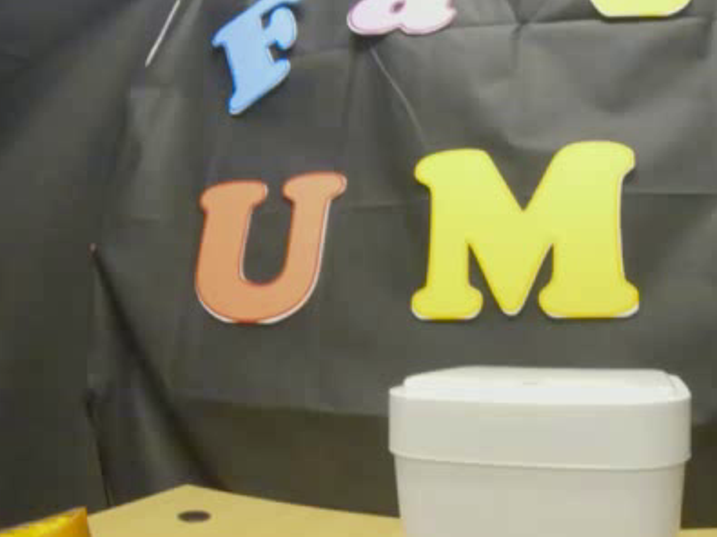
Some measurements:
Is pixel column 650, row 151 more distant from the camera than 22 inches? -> Yep
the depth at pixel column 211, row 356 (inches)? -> The depth is 42.2 inches.
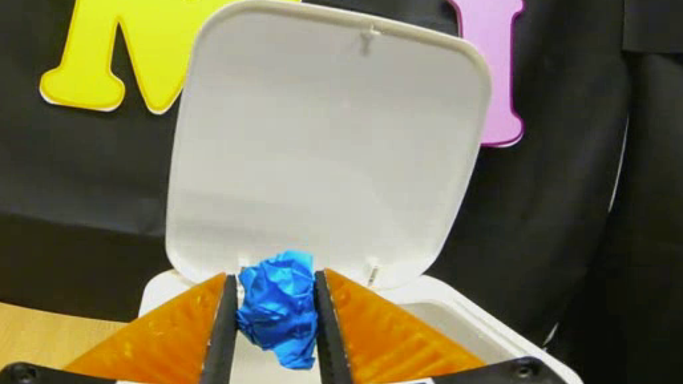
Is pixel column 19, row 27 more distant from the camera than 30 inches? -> Nope
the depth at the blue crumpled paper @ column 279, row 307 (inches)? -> The depth is 5.4 inches.
